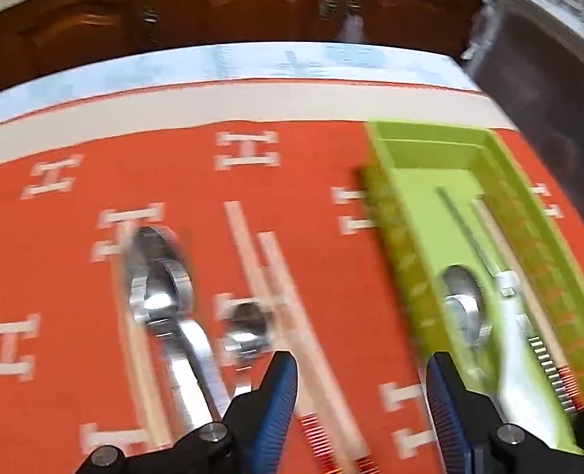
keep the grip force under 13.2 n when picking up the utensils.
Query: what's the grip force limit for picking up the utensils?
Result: under 13.2 n
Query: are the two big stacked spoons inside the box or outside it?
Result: outside
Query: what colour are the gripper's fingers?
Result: the gripper's fingers are black.
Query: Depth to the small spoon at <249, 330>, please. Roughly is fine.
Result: Around 0.20 m.
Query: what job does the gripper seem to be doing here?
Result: sorting cutlery into a box
